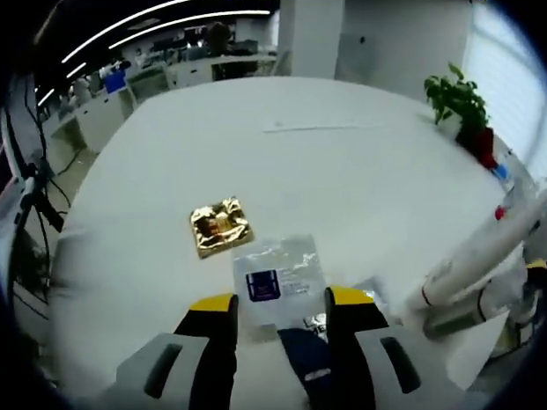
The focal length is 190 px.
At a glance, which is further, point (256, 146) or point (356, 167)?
point (256, 146)

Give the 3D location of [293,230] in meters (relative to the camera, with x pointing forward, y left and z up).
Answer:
(0.209, -0.023, -0.029)

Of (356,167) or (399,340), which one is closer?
(399,340)

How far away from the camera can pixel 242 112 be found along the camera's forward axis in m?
0.431

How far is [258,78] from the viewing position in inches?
29.01

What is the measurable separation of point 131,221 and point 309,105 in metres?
0.517

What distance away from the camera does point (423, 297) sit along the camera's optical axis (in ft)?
0.395

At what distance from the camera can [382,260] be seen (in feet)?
0.597

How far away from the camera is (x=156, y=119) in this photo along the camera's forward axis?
1.446 feet

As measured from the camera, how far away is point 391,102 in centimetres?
68.7

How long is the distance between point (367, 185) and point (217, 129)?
1.035 feet

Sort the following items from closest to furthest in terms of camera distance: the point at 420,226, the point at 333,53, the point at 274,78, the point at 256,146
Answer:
the point at 420,226
the point at 256,146
the point at 274,78
the point at 333,53

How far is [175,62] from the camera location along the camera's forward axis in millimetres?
2776

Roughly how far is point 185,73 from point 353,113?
1962 millimetres

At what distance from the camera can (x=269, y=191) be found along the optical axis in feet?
0.816

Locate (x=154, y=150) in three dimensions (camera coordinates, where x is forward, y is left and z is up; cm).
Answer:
(31.9, 24.8, 11.1)

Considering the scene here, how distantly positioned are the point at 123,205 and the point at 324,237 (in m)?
0.296

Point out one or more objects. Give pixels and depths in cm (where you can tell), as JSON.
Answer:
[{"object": "paper strip", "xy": [318, 125], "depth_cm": 38.9}, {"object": "potted plant", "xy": [457, 97]}, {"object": "white table", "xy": [345, 188], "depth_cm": 25.6}, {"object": "gold sachet", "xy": [220, 228], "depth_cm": 20.7}, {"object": "blue label", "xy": [264, 287]}, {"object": "dark packet", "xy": [305, 357], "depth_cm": 11.7}]
